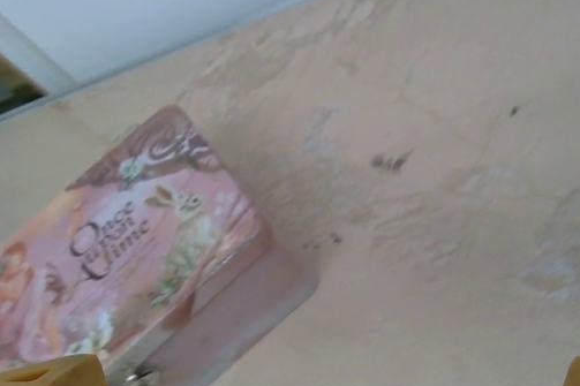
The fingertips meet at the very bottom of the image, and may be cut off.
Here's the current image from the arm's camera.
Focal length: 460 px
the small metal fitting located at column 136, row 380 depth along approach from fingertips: 4.8 inches
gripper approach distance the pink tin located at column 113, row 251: 7.4 inches
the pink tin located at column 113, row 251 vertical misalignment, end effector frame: down: 3.4 inches
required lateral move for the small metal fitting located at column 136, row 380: left
